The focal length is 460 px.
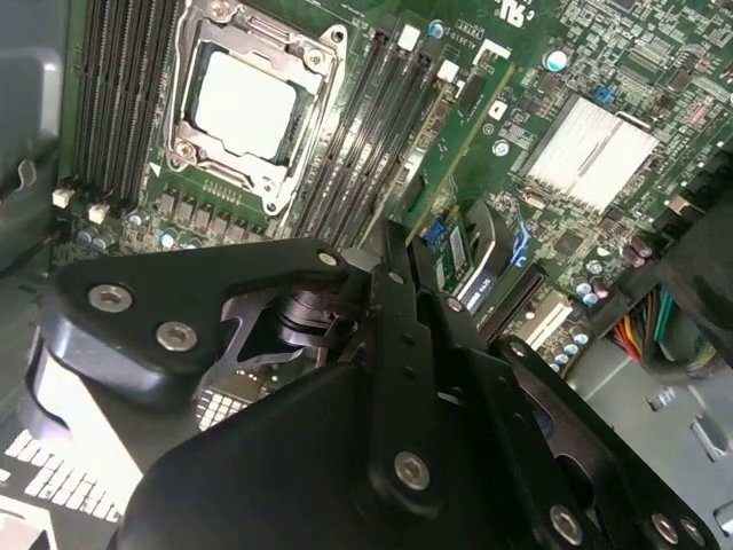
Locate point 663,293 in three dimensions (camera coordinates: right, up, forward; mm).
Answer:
(149, -11, 224)

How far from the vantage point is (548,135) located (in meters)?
0.211

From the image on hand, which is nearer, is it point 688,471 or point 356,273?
point 356,273

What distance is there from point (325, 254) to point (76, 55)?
188mm

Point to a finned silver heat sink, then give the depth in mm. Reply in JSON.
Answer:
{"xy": [590, 149], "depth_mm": 207}

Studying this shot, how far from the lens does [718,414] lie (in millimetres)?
189

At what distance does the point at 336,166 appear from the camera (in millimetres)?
235

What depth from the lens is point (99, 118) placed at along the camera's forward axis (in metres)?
0.233

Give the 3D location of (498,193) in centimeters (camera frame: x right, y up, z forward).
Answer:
(6.9, 4.1, 23.5)

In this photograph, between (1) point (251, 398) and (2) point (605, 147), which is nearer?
(2) point (605, 147)

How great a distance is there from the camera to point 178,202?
0.837ft

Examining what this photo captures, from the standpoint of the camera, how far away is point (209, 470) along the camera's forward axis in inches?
2.35

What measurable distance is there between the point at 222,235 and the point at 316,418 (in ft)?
0.653

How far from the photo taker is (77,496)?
20.3cm

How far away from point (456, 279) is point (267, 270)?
106 millimetres

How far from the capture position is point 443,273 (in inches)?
8.10

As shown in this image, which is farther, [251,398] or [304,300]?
[251,398]

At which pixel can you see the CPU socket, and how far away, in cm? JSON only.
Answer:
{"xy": [246, 103], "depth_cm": 21.7}

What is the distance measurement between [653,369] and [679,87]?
0.129m
